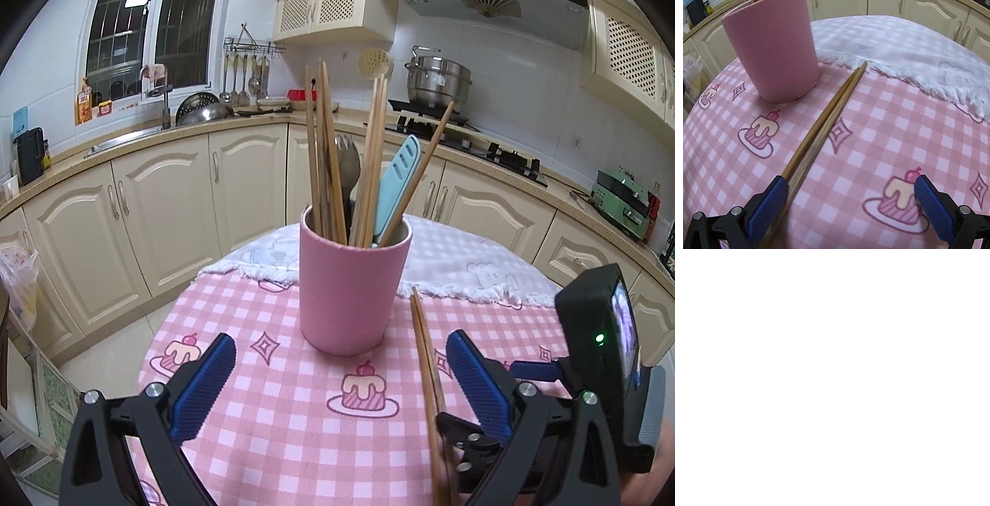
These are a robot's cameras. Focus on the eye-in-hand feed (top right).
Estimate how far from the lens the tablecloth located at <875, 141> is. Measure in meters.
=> 0.132 meters
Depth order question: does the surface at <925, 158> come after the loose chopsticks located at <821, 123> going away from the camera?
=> no
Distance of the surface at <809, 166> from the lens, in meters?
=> 0.126 meters
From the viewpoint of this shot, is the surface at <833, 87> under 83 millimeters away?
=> no
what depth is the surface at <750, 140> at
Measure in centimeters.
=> 14.7 centimeters
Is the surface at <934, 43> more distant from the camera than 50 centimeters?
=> no
